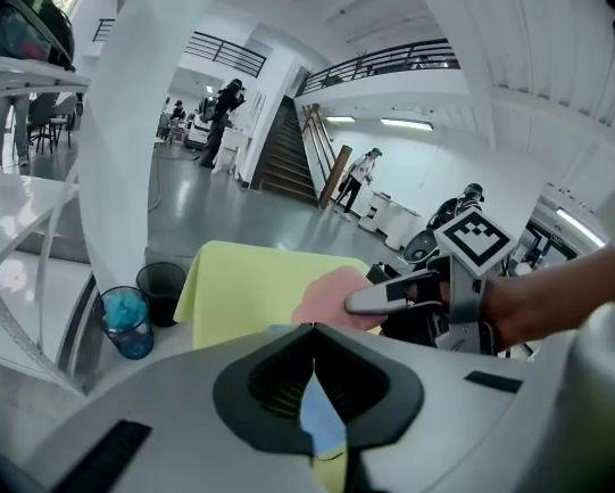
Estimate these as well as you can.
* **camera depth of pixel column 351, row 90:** 2.64m.
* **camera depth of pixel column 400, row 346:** 0.07m.
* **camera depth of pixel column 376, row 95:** 2.27m.
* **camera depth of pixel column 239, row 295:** 0.33m.
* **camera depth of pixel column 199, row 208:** 1.34m.
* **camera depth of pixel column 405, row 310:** 0.15m.
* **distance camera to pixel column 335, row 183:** 2.94m.
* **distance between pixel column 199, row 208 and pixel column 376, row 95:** 3.31m.
